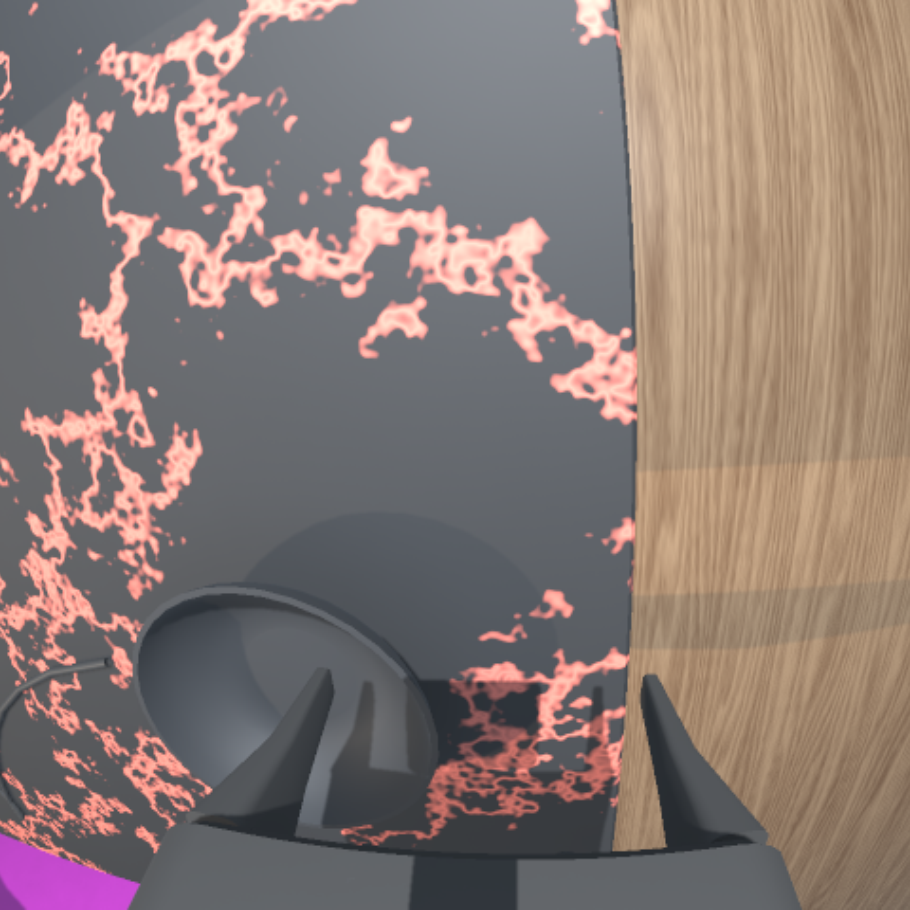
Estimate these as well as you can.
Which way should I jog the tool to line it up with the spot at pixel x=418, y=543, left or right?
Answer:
Left, I think.
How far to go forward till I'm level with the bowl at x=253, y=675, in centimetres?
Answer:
8.1 centimetres along the approach axis.
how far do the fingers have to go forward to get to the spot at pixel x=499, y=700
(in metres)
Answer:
Roughly 0.083 metres.
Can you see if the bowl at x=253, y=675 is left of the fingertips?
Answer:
Yes
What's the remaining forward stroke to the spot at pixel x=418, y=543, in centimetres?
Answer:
Around 8.4 centimetres to go.
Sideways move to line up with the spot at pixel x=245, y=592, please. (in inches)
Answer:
About 3.6 inches left.
